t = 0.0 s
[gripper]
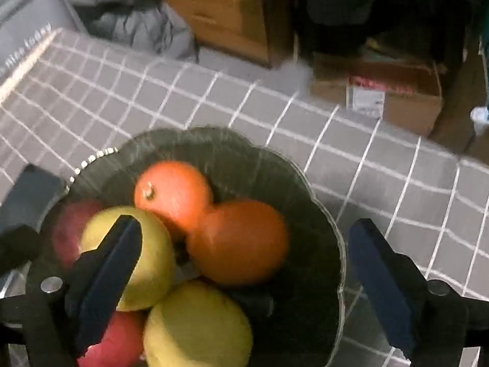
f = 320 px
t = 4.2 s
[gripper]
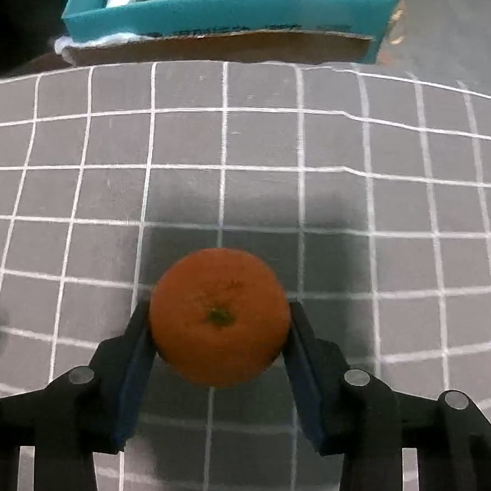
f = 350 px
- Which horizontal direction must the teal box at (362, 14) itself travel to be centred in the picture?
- left
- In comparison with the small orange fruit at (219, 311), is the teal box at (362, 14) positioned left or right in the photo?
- right
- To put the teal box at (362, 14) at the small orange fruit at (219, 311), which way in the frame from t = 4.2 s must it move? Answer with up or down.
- down
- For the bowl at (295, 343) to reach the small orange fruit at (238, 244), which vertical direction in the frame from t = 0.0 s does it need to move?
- up
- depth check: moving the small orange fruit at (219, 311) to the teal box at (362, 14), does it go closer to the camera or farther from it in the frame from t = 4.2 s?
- farther
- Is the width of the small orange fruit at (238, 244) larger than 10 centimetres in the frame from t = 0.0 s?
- nope
